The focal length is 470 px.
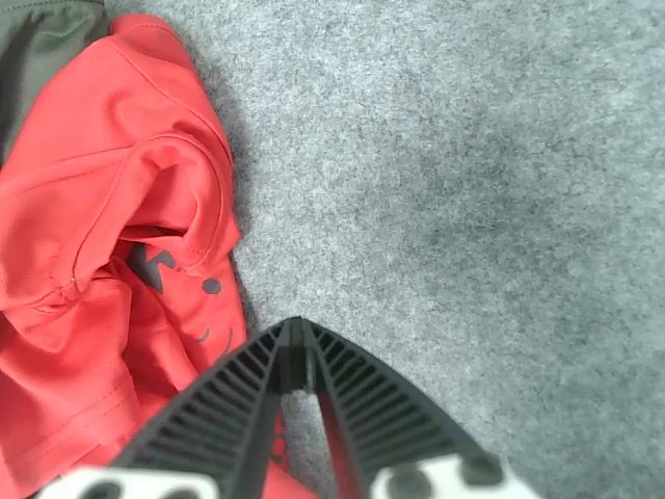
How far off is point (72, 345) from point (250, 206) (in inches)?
4.13

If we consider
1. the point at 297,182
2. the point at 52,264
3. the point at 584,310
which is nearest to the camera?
the point at 52,264

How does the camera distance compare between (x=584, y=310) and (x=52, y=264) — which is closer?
(x=52, y=264)

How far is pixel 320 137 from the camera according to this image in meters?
0.244

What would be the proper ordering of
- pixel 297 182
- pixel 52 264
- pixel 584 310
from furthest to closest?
pixel 297 182 > pixel 584 310 > pixel 52 264

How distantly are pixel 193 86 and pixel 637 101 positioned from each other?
0.686 ft

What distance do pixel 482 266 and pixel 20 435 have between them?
21.9 centimetres

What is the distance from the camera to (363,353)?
111 millimetres

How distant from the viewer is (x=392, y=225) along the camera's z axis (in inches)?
9.21

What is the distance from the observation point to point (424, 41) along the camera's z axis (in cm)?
23.9

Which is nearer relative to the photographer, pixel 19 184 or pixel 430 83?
pixel 19 184

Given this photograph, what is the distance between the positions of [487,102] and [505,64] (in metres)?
0.020

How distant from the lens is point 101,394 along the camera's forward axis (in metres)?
0.194

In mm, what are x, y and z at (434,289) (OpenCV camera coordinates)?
(51, 19, 228)

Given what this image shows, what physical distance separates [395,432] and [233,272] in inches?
6.61

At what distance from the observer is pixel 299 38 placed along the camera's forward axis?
0.827 ft

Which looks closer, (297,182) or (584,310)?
(584,310)

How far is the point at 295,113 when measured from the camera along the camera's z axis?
248 mm

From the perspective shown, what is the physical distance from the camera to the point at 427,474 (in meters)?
0.074

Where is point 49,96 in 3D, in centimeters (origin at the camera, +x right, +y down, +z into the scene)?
(-13.0, -7.1, 21.7)

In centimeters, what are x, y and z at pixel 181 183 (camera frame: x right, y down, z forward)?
(-6.9, -3.1, 21.8)

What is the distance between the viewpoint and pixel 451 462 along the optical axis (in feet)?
0.253

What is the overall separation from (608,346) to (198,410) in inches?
7.54
